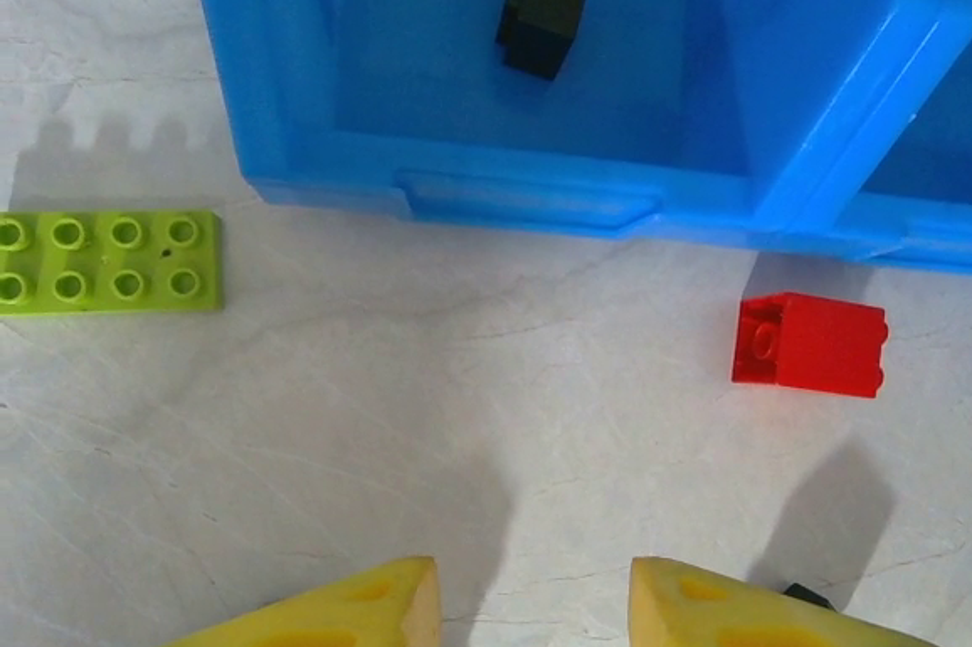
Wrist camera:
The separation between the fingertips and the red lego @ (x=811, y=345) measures 16.2 cm.
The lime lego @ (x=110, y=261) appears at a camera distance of 20.1 cm.
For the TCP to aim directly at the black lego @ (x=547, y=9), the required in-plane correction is 0.6 cm to the right and 7.7 cm up.
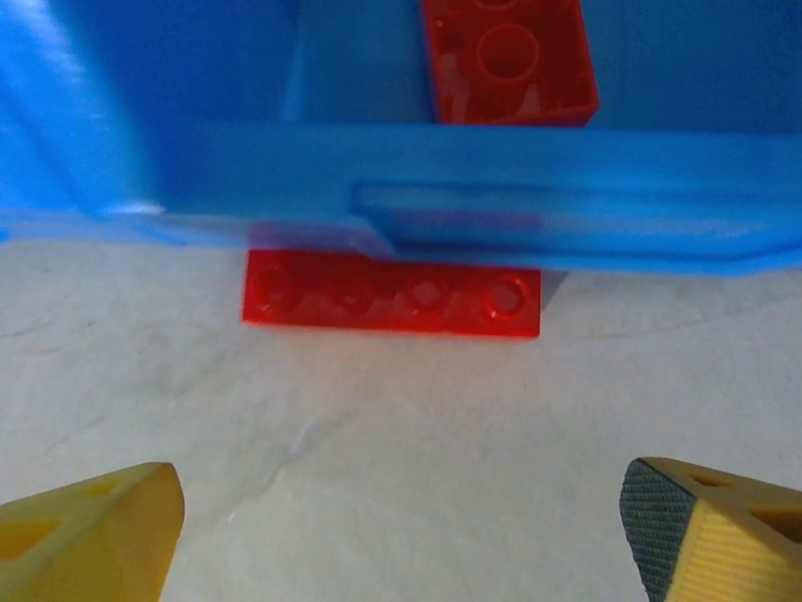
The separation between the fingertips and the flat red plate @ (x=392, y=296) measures 3.8 cm.
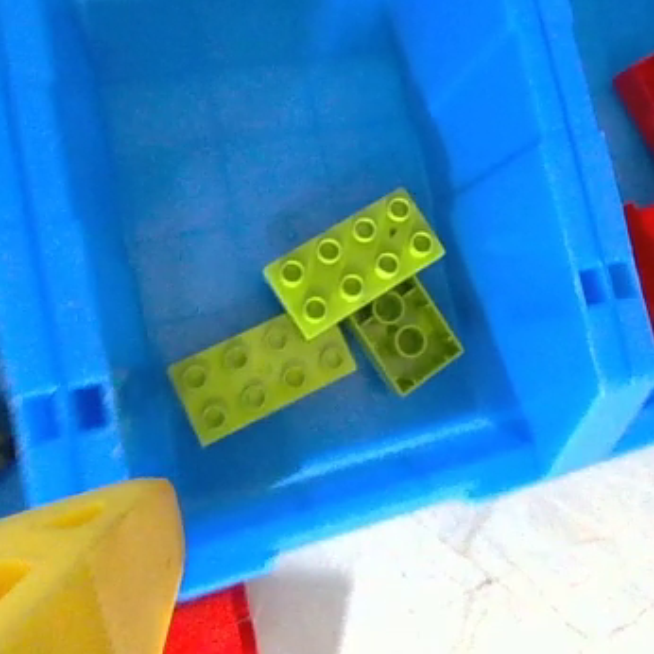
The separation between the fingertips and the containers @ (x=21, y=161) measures 14.8 cm.
